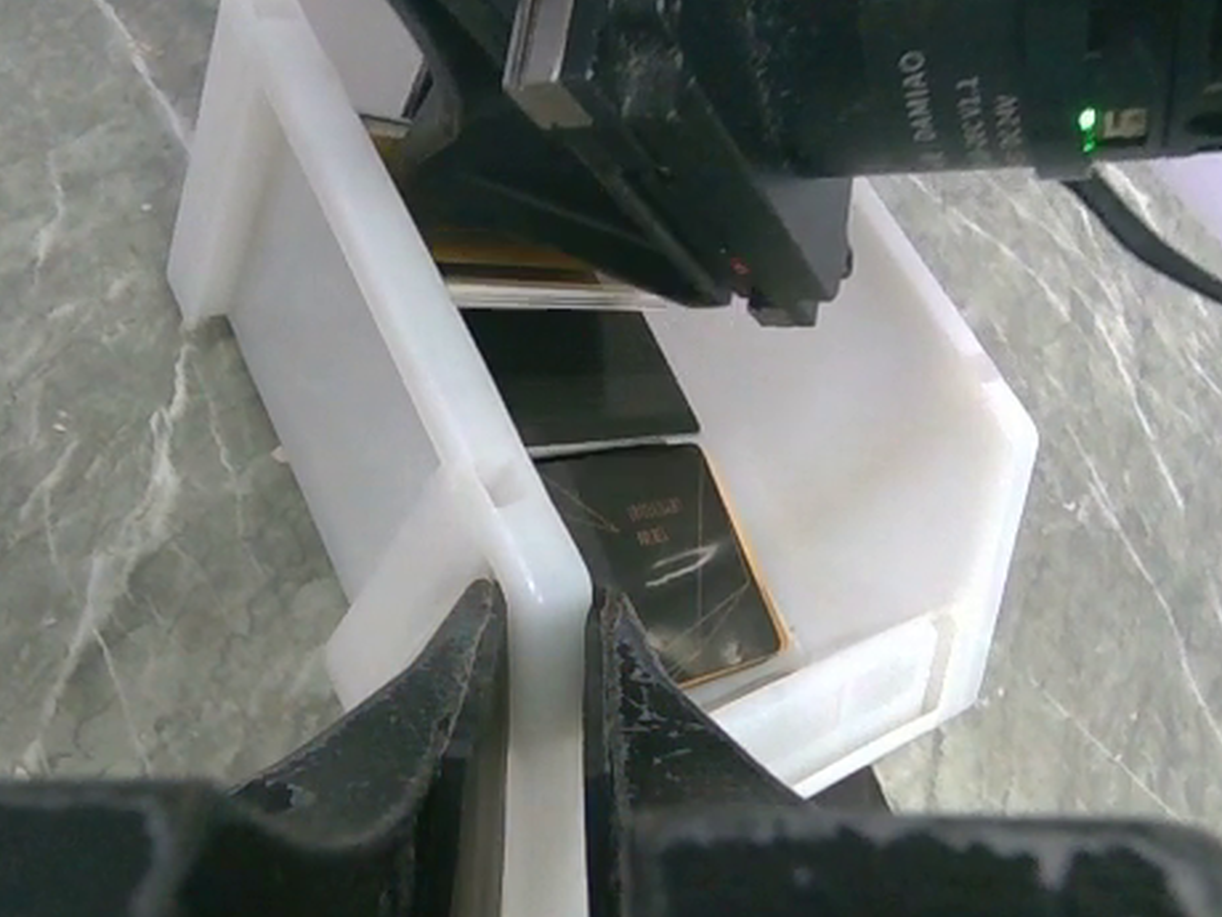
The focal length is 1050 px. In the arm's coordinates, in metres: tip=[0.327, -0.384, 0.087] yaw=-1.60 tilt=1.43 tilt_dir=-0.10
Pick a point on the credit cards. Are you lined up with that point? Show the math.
Credit cards: at (668, 551)
Where the gripper would land if lowered vertically: (431, 761)
Error right in the picture: about 0.043 m
Error up in the picture: about 0.048 m
Picture right, in the arm's axes = (cos(yaw), sin(yaw)) = (cos(-1.60), sin(-1.60)) = (-0.029, -1.000)
Picture up, in the arm's axes = (-sin(yaw), cos(yaw)) = (1.000, -0.029)
Move = error right * picture right + error up * picture up = 0.043 * (-0.029, -1.000) + 0.048 * (1.000, -0.029) = (0.047, -0.044) m
Goal = tip + move = (0.327, -0.384) + (0.047, -0.044) = (0.374, -0.428) m
Distance to move = sqrt(0.047^2 + (-0.044)^2) = 0.064 m
Lined up (within 0.02 m)? 0.064 >= 0.02, so no
